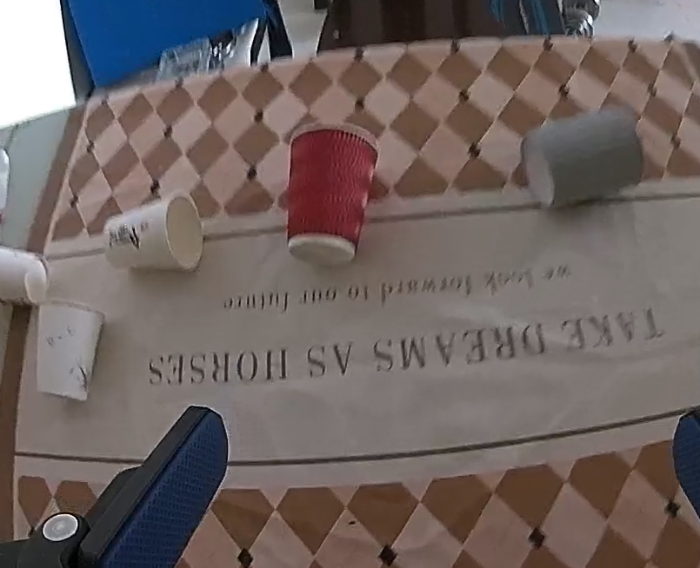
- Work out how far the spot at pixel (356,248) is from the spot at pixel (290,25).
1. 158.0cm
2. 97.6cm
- 1.
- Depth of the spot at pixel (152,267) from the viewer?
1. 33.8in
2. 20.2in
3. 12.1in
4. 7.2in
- 2.
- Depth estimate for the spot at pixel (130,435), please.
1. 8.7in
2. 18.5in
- 2.
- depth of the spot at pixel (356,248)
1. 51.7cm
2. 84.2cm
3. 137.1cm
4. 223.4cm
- 1.
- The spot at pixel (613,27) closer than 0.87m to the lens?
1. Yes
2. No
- 2.
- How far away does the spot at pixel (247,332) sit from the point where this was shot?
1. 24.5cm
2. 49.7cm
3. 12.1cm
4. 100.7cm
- 2.
